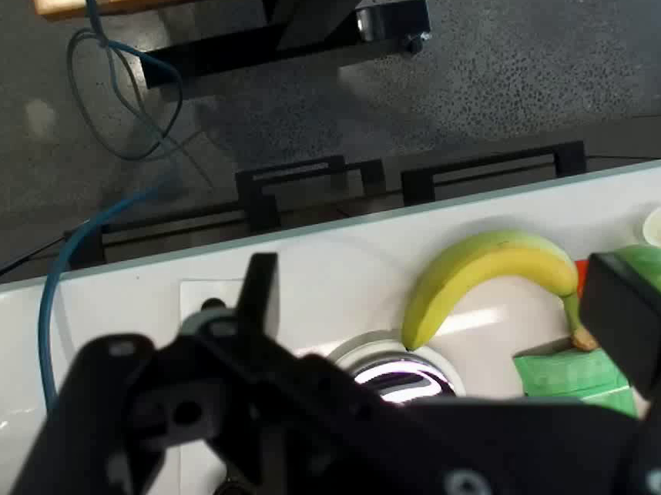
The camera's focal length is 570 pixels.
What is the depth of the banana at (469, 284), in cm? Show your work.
Actual size ≈ 14.8 cm
Endpoints: (409, 303), (566, 254)
Size in pixels = √((566 - 409)² + (303 - 254)²) = 164 px
Depth = focal length · actual size / size in pixels = 570 · 14.8 / 164 = 51.4 cm
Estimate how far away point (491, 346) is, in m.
0.540
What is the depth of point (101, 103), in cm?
127.1
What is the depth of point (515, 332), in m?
0.542
